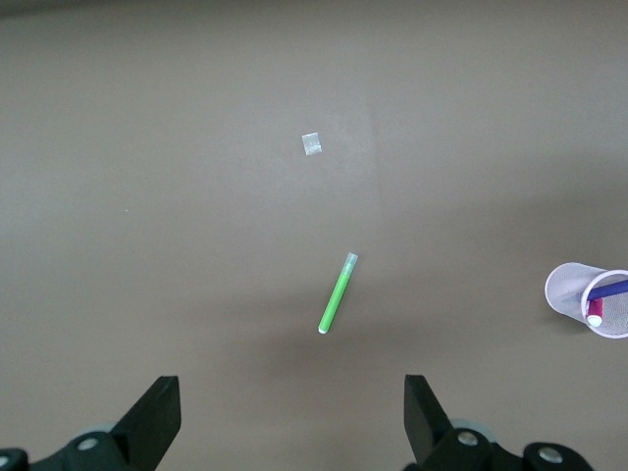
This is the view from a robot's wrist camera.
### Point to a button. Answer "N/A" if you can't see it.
N/A

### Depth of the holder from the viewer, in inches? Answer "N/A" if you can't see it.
Around 22 in

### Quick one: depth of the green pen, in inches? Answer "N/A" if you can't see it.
Around 23 in

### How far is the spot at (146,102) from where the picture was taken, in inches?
Around 22 in

